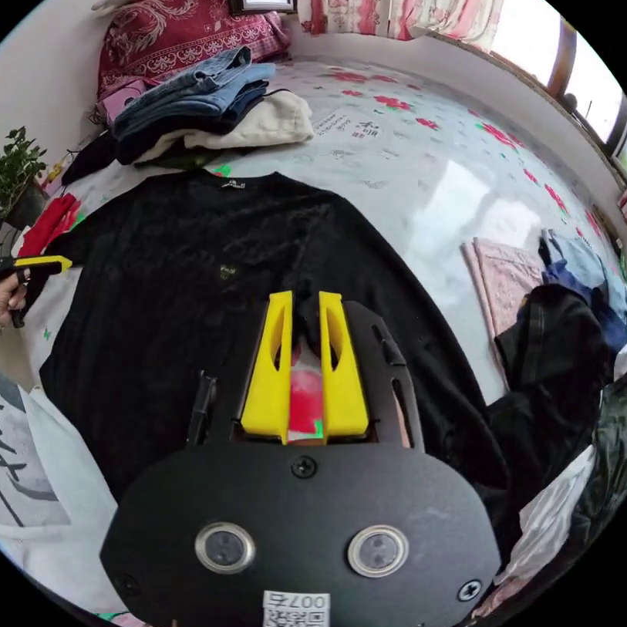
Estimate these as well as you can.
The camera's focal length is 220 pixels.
Query: How far does the camera sit from point (266, 136)? Answer in centimetres.
Result: 37.1 cm
Query: Estimate how far from the lens point (357, 183) is. Answer in centimetres.
Result: 36.5 cm
Query: Is it more than 10 cm from the camera to the black long sleeve @ (187, 269)? It may not be in the frame, in which case answer "N/A".
Result: yes
